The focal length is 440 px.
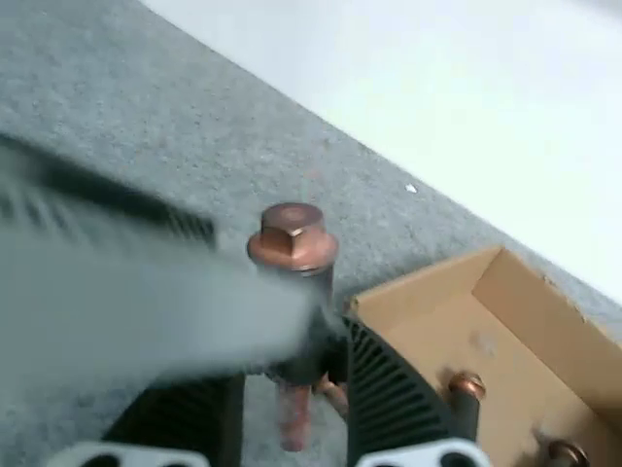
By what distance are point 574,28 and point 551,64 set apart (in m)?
0.031

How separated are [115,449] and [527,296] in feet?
0.984

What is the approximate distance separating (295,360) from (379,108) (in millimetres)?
417

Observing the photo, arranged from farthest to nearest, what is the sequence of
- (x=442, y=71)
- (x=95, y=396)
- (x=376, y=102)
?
(x=376, y=102), (x=442, y=71), (x=95, y=396)

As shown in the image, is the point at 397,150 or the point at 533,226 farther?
the point at 397,150

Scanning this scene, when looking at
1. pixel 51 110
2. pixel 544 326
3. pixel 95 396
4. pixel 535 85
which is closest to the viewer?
pixel 95 396

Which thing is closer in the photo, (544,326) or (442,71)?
(544,326)

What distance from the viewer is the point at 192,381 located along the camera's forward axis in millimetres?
91

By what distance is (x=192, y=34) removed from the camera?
0.587 metres

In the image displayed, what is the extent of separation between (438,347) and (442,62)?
28.1 cm

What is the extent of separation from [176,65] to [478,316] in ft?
1.371

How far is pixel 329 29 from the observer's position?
0.479 meters

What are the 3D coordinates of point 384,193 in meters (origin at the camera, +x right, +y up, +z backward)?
(0.061, 0.040, -0.431)

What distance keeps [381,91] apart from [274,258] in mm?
418

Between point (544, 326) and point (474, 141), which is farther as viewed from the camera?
point (474, 141)

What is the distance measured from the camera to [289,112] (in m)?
0.502

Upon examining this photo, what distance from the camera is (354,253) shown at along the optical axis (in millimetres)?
341

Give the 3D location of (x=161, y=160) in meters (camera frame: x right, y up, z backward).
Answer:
(-0.129, 0.059, -0.352)

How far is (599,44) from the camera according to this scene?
35.8cm

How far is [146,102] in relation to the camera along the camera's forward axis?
414 mm

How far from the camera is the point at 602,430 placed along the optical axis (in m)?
0.279

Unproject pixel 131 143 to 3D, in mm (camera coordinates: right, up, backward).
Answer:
(-154, 73, -356)

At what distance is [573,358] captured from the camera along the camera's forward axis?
0.966 feet
